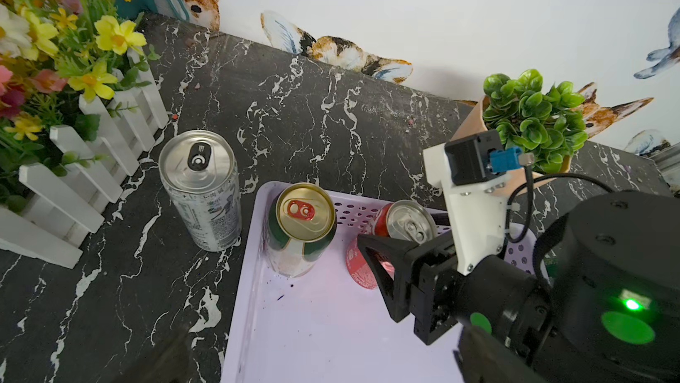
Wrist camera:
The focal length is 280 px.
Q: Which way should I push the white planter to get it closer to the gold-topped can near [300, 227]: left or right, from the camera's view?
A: right
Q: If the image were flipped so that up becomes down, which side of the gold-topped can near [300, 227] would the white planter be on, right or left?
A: left
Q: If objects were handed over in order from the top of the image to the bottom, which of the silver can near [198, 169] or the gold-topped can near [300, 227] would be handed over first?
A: the silver can
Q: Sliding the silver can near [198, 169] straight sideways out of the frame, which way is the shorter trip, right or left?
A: left
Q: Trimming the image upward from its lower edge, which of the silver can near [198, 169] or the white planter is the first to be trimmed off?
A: the white planter
